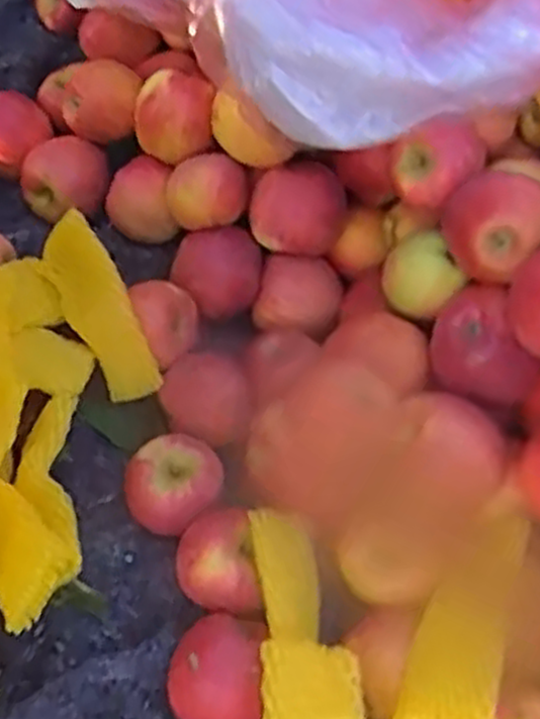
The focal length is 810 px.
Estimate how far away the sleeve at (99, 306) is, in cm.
66.8
